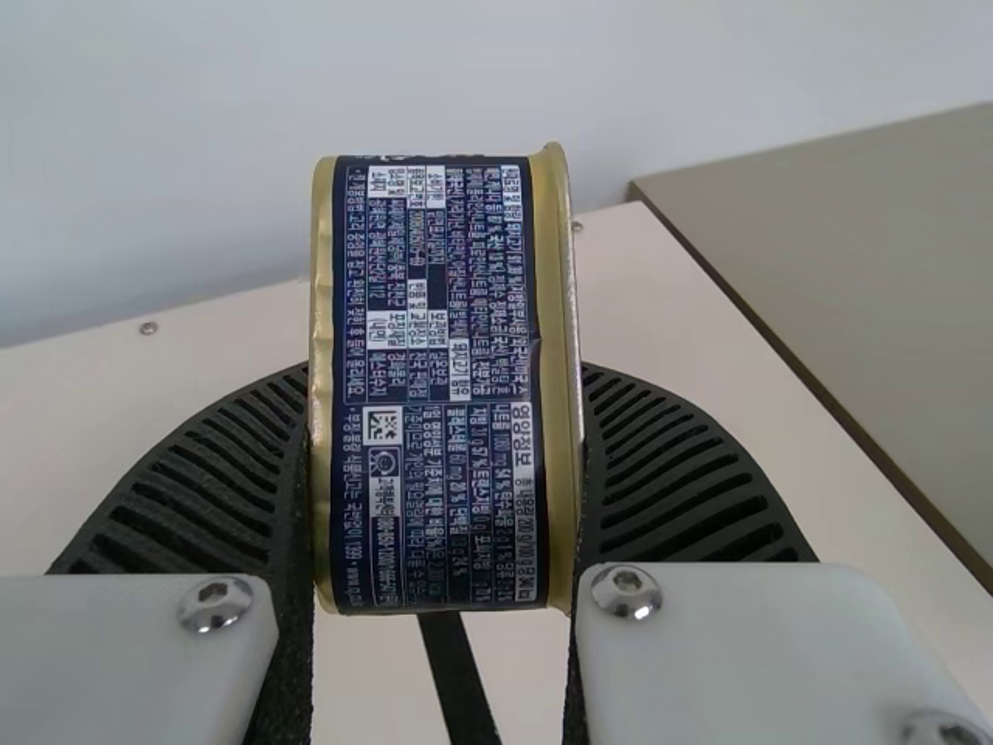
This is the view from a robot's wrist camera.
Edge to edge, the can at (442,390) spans 0.045 m.
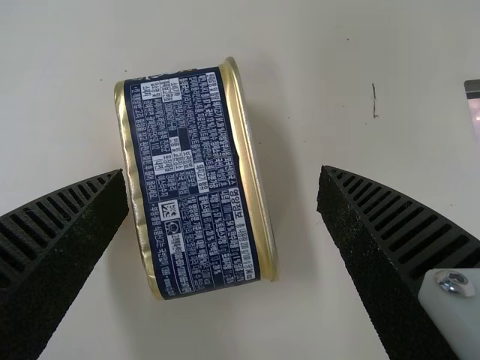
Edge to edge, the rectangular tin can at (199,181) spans 0.050 m.
